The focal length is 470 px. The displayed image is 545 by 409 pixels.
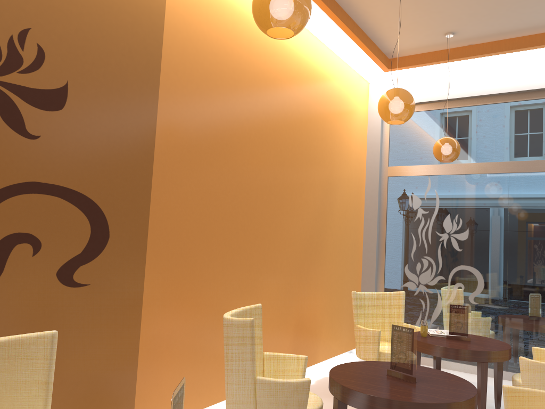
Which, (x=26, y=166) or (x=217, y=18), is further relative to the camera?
(x=217, y=18)

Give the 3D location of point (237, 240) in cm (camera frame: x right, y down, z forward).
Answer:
(-31, 32, 421)

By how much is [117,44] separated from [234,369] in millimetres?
2212

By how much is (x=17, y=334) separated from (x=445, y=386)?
2.44 meters

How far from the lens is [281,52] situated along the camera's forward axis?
4825 millimetres

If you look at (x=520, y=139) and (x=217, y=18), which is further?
(x=520, y=139)

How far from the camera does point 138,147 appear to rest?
10.7 ft

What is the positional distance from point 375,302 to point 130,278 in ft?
9.88

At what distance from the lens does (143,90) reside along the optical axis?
10.8 ft

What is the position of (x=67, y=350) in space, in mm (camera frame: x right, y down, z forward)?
(-1217, 866, 2798)

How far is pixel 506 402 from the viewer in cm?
285

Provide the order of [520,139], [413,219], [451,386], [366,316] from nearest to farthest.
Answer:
[451,386] < [366,316] < [520,139] < [413,219]

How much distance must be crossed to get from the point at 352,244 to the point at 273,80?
266 centimetres

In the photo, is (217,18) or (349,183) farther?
(349,183)

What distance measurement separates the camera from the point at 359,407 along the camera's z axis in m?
2.58

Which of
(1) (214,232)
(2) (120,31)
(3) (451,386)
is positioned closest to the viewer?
(3) (451,386)

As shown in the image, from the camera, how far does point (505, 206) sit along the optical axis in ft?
19.1

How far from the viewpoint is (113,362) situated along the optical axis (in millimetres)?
3080

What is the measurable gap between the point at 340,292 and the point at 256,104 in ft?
9.27

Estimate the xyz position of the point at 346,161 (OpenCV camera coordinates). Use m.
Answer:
(0.97, -0.57, 6.20)

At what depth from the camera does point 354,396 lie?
2.62 m

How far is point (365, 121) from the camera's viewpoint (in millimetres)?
6778

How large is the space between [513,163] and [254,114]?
346 centimetres
